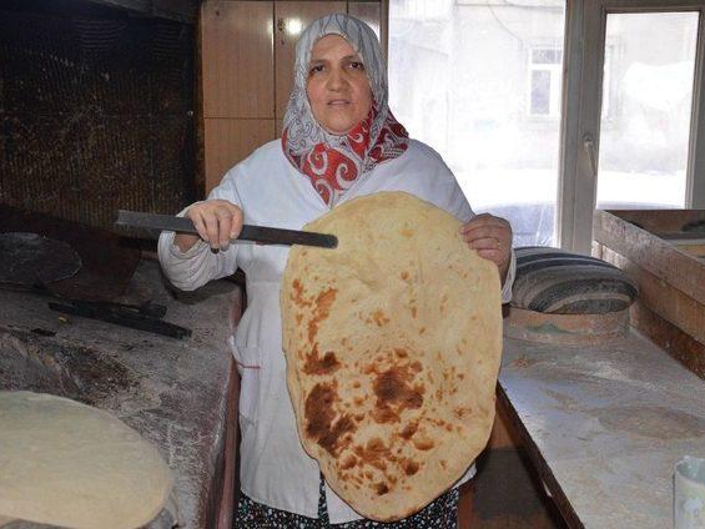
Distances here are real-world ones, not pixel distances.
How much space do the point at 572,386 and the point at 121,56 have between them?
2021mm

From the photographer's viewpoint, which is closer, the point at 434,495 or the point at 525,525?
the point at 434,495

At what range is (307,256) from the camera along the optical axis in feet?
5.33

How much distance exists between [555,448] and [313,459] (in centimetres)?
54

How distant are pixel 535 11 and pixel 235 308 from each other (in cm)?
187

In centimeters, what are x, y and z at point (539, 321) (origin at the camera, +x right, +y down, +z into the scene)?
(58, 17, 247)

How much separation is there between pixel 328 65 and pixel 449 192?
37cm

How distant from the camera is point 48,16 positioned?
2714mm

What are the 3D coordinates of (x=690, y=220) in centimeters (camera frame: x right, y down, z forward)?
(125, -16, 296)

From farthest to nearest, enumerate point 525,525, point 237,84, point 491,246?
point 237,84 → point 525,525 → point 491,246

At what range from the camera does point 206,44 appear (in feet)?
10.8

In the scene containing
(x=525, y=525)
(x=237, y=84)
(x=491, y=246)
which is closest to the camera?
(x=491, y=246)

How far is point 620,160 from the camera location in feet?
12.1

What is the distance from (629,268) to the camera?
107 inches

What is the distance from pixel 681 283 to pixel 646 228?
2.15 ft

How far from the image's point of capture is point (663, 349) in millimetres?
2411

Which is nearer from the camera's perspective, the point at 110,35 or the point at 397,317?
the point at 397,317

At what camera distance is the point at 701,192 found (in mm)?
3698

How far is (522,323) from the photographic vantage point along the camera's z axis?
2516 millimetres

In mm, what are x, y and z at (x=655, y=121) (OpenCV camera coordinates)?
(1374, -648, 3637)

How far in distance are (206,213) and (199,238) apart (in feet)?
0.47

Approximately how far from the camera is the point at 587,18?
3.50 metres
